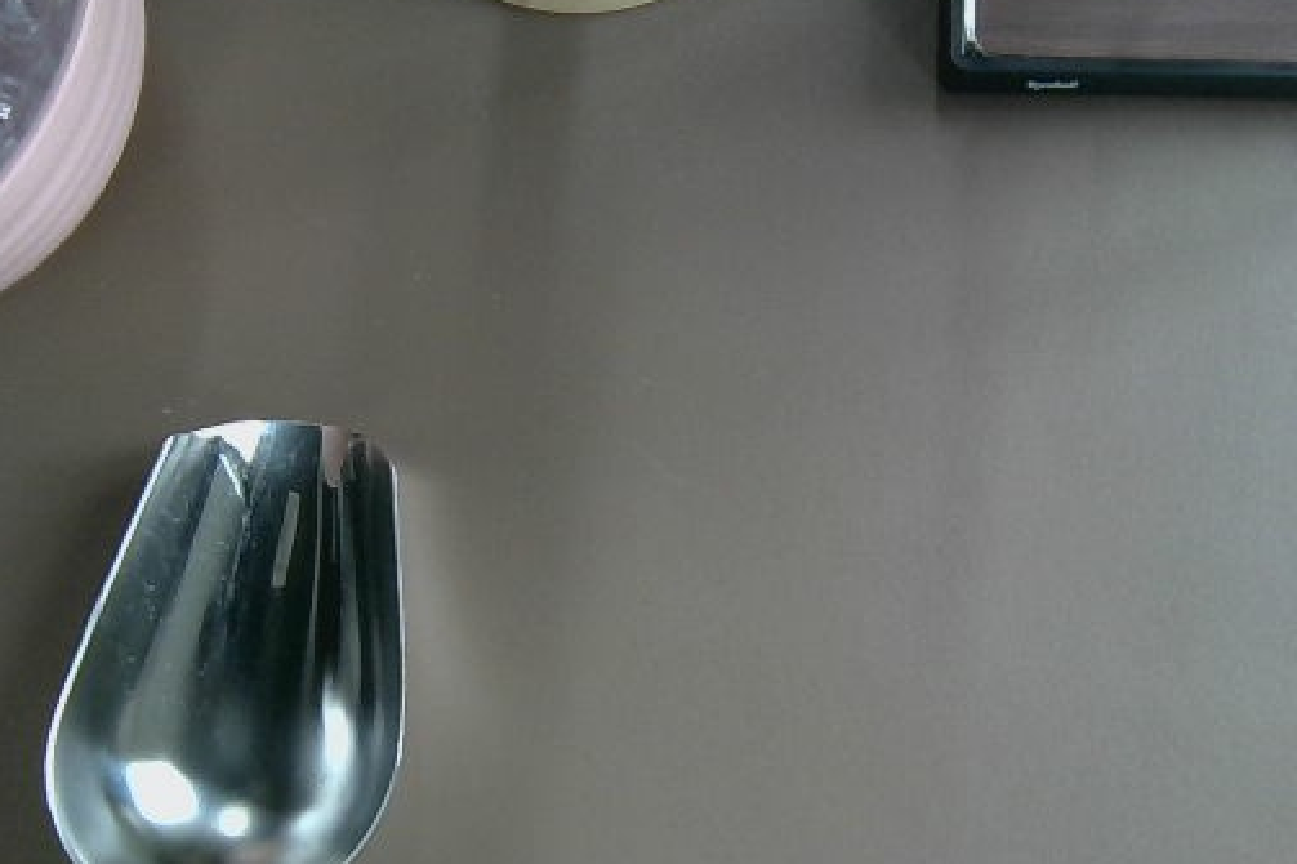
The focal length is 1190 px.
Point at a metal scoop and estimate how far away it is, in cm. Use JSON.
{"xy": [243, 697], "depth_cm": 35.3}
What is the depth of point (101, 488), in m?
0.38
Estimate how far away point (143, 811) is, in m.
0.34
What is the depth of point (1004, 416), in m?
0.38
